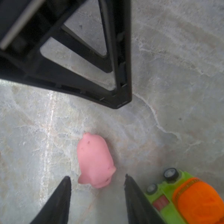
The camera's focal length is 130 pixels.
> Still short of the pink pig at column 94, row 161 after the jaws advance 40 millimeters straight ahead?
Nope
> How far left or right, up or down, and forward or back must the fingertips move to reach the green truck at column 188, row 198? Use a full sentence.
From the current fingertip position, the green truck at column 188, row 198 is reached by moving 68 millimeters right, 7 millimeters down and 7 millimeters back.
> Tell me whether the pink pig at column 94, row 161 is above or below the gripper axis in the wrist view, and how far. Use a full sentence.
Seen from the wrist camera, the pink pig at column 94, row 161 sits off the gripper axis vertically, at 5 millimeters up.
